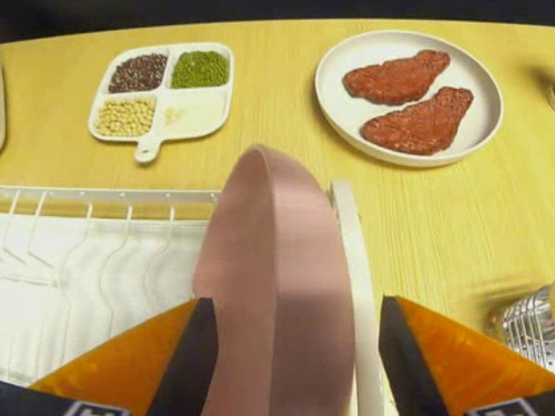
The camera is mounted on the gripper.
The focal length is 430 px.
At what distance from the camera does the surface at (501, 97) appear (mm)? 392 mm
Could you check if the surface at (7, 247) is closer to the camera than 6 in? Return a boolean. false
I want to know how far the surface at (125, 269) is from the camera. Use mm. 320 mm
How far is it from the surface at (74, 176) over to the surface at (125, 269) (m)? 0.133 m
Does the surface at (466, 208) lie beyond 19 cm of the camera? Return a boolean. true
